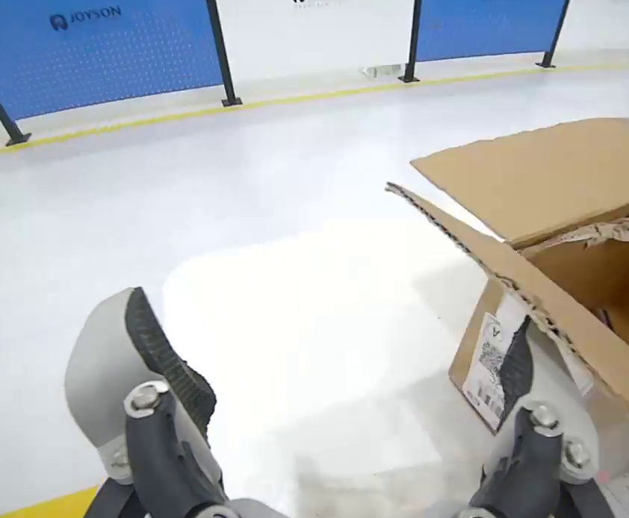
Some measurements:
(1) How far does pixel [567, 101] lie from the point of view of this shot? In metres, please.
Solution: I'd estimate 2.573 m.
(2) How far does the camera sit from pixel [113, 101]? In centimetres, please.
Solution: 251.7 cm.
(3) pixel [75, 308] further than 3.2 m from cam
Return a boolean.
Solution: False
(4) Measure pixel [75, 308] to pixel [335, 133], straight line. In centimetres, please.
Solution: I get 165.8 cm.
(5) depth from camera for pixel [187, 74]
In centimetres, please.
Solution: The camera is 254.4 cm from pixel [187, 74].
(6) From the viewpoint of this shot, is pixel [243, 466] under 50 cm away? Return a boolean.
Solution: True
